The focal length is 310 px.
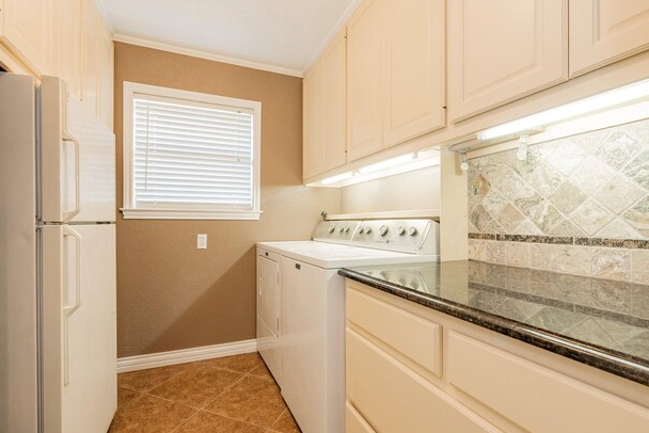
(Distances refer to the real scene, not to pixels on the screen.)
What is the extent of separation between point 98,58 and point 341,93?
153 centimetres

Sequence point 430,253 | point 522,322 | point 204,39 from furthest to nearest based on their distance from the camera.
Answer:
1. point 204,39
2. point 430,253
3. point 522,322

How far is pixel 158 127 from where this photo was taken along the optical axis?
7.79ft

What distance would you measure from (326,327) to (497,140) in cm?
114

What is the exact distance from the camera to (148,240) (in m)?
2.32

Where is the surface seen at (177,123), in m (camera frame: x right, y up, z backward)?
(-1.16, 0.74, -2.44)

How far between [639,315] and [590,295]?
7.0 inches

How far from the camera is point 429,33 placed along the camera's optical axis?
1.34 meters

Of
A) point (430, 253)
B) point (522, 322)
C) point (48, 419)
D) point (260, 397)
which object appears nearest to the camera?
point (522, 322)

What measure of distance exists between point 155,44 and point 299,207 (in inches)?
66.3

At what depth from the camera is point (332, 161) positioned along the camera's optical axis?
2.23 metres

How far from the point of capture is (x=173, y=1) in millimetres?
1882

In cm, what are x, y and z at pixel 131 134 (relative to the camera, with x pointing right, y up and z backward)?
(-144, 61, -229)

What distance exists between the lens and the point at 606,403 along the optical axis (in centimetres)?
51

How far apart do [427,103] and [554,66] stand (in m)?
0.51

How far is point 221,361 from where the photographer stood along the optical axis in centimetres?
243

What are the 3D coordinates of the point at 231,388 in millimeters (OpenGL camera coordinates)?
(-621, -1144, -2030)

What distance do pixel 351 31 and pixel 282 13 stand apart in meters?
0.46

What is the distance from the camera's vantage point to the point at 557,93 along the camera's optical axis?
2.98ft

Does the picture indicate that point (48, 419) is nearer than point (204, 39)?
Yes

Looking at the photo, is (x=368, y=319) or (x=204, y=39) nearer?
(x=368, y=319)

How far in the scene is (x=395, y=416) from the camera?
100 centimetres

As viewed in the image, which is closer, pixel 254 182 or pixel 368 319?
pixel 368 319
